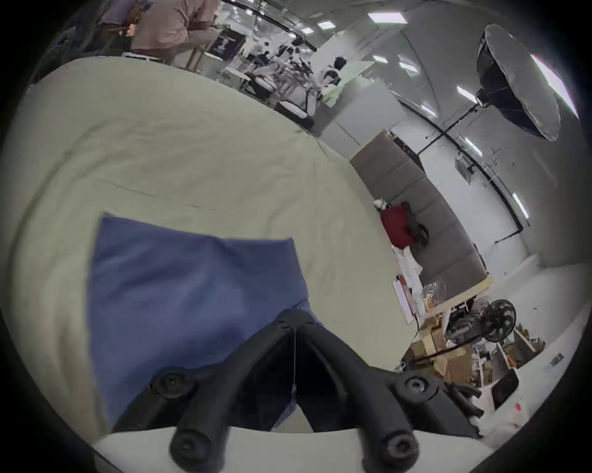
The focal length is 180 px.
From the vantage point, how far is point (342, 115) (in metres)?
2.482

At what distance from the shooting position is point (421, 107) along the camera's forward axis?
4.781 metres

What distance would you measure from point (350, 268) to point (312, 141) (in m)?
0.630

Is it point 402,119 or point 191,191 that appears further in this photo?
point 402,119

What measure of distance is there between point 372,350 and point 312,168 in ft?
1.506

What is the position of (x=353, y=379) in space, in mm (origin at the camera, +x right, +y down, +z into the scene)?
(22, 54, 50)

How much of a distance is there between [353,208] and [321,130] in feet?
9.531

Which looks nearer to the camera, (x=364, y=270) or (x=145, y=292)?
(x=145, y=292)

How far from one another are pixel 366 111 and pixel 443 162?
10.973 feet

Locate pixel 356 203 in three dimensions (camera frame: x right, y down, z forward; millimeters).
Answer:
(210, -116, 582)

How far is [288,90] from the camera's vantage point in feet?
8.992

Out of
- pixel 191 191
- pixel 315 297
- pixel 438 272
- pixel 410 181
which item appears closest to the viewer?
pixel 191 191

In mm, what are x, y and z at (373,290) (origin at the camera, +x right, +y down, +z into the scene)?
(162, 112, 335)

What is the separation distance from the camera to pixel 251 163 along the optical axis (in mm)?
284

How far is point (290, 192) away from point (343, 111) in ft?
10.027

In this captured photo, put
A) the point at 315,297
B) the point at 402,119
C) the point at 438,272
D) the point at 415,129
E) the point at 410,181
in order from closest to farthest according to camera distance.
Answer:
the point at 315,297
the point at 438,272
the point at 410,181
the point at 402,119
the point at 415,129

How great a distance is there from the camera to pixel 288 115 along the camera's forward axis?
229.2 centimetres

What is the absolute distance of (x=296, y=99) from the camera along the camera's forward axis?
8.681ft

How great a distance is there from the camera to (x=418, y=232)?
0.694m

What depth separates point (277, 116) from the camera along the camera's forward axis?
61.9 centimetres

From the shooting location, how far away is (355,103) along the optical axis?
2283 mm

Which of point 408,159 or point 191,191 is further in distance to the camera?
point 408,159

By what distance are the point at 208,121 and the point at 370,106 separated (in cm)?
323.1
